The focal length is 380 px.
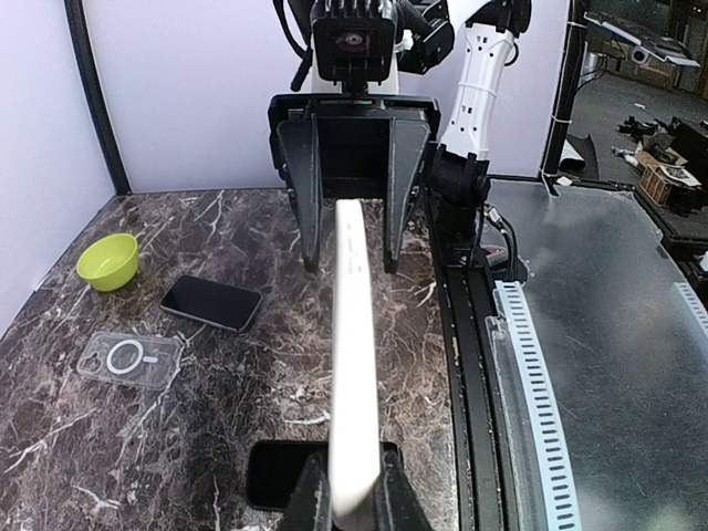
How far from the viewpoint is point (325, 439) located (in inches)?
14.33

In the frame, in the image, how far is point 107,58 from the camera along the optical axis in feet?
2.102

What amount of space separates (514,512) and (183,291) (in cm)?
50.8

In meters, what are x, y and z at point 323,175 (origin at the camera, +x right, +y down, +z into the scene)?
(-0.014, -0.059, 0.238)

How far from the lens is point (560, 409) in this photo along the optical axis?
0.364 m

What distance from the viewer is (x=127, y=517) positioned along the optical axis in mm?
285

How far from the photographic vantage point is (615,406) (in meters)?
0.354

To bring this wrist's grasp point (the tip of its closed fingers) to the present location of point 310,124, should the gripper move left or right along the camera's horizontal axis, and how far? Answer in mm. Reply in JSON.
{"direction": "left", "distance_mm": 21}

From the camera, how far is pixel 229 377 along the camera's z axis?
0.423 metres

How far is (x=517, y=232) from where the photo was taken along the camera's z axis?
24.16 inches

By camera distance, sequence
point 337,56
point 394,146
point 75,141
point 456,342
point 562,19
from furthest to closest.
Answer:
point 75,141
point 562,19
point 456,342
point 394,146
point 337,56

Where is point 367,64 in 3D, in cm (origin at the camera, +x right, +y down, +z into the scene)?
(1.1, -9.6, 16.3)

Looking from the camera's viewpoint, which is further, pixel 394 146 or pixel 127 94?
pixel 127 94

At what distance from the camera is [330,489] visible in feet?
0.246

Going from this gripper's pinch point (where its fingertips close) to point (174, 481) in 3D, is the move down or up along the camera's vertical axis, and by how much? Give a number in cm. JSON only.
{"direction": "down", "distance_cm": 16.8}

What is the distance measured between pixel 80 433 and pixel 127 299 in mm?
230

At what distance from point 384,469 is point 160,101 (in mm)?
861

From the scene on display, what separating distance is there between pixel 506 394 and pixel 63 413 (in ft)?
1.785

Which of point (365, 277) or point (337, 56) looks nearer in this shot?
point (365, 277)

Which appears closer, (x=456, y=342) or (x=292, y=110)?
(x=292, y=110)

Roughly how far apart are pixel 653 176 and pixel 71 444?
11.250 ft

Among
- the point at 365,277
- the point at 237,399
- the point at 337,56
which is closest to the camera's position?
the point at 365,277

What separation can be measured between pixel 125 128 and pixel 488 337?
0.873 meters

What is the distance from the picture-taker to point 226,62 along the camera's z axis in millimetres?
653

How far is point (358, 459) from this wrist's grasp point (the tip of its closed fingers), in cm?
1.8

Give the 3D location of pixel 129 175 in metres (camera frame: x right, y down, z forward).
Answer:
(-0.549, -0.234, 0.845)

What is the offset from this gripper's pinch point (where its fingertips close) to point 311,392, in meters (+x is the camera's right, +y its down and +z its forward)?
(-0.040, 0.086, 0.315)
